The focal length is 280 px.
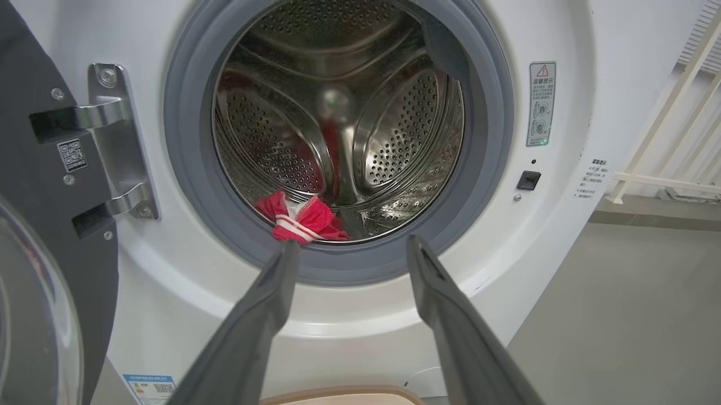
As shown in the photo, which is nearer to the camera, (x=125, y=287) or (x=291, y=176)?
(x=125, y=287)

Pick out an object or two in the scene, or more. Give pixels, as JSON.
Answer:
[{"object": "door", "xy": [34, 185]}]

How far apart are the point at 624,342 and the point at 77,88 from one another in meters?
1.123

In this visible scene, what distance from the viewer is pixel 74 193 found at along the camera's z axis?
0.593 feet

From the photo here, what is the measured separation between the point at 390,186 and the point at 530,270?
36.0 centimetres

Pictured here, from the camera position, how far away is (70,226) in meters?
0.180

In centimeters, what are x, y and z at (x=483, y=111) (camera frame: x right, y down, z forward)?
(11.8, -8.0, 26.3)

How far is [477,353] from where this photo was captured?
2.39 inches

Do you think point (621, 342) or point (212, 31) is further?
point (621, 342)

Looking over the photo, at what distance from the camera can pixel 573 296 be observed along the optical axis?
0.816 metres

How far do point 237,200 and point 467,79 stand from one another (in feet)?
0.922

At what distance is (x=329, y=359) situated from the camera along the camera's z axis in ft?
1.255

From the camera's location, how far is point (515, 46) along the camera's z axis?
0.231m

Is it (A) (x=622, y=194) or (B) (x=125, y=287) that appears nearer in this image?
(B) (x=125, y=287)

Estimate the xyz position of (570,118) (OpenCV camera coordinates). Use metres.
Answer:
(0.206, -0.074, 0.264)

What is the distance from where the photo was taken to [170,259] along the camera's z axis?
286mm

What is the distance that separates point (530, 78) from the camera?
9.65 inches

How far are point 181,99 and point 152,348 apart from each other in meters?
0.313
